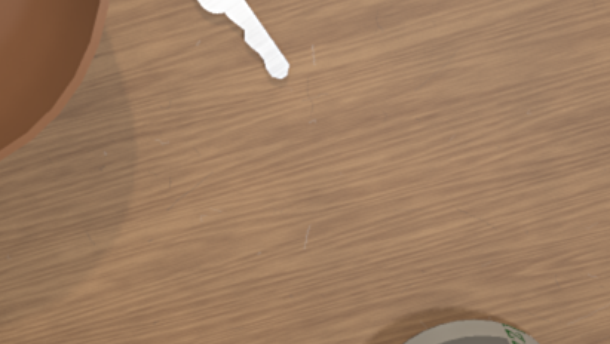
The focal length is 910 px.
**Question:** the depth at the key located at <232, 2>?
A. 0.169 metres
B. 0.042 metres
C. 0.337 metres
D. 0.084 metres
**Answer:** C.

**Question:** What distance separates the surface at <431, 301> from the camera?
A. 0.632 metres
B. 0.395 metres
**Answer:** B.

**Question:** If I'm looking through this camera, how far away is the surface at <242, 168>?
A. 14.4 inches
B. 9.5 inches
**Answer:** A.

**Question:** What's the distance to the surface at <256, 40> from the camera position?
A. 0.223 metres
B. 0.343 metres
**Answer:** B.

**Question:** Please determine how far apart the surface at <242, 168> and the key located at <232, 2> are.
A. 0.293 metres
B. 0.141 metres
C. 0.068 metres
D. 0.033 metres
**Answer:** C.

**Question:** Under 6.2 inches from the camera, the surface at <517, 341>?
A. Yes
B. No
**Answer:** B.

